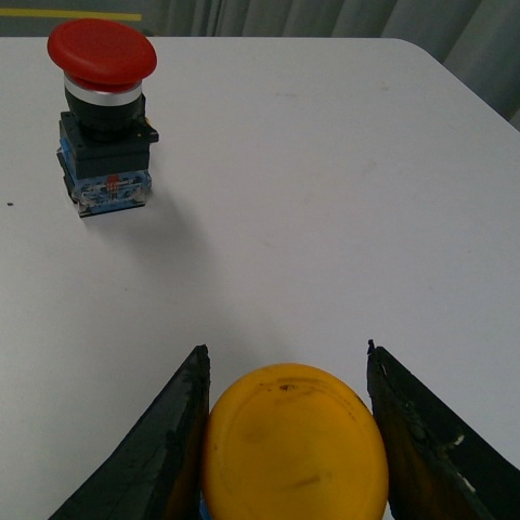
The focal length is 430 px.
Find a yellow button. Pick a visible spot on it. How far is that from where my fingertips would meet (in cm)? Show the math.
Where the fingertips would meet: at (276, 361), depth ≈ 10.0 cm
Yellow button: at (295, 449), depth ≈ 7.7 cm
Forward = object depth − fingertip depth = 7.7 − 10.0 = -2.3 cm
Right of the fingertips ≈ 0.2 cm
Down from the fingertips ≈ 1.1 cm
Distance = √(forward² + right² + down²) = √((-2.3)² + 0.2² + 1.1²) = 2.6 cm
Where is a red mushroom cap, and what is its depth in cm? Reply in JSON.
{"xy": [102, 52], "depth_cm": 15.3}
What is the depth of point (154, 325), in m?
0.179
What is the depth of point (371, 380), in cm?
8.6
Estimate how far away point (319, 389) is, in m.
0.084
